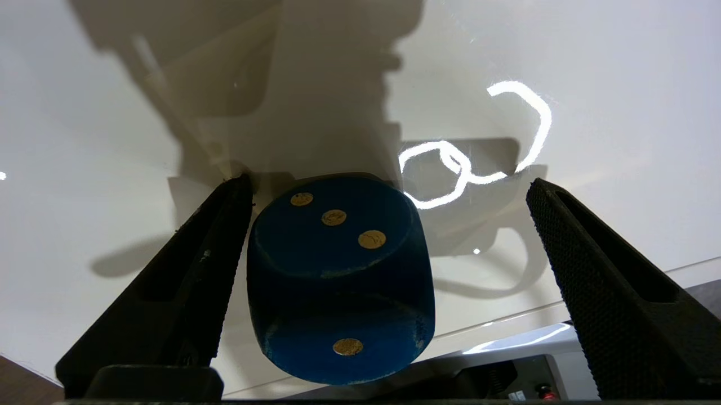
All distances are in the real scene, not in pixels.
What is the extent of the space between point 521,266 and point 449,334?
0.055 metres

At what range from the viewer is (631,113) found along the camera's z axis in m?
0.124

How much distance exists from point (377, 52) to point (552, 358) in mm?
580

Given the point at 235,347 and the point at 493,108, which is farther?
the point at 235,347

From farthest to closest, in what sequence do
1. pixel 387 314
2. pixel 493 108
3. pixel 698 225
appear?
pixel 698 225
pixel 493 108
pixel 387 314

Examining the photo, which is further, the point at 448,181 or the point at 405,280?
the point at 448,181

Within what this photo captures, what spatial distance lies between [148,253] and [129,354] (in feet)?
0.303

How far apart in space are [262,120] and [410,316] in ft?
0.247

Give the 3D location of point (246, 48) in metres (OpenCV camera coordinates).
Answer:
(-0.031, -0.045, 0.106)

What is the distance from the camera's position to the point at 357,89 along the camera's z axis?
0.377ft

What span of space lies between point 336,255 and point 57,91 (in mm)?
95

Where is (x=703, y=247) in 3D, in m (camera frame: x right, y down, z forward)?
(0.156, 0.019, 0.165)

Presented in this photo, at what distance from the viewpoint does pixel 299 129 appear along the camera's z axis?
4.80 inches

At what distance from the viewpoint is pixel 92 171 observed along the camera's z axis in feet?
0.415

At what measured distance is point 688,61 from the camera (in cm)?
11.3

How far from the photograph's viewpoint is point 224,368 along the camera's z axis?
201mm

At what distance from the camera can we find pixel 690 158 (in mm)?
136

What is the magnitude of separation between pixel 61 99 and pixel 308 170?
7.6 centimetres

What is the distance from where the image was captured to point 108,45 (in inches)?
4.04

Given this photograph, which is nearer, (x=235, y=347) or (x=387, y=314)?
(x=387, y=314)

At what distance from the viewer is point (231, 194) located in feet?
0.389

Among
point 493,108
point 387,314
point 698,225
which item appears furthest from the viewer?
point 698,225

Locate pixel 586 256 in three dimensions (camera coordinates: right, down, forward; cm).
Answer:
(6.0, 1.3, 9.7)
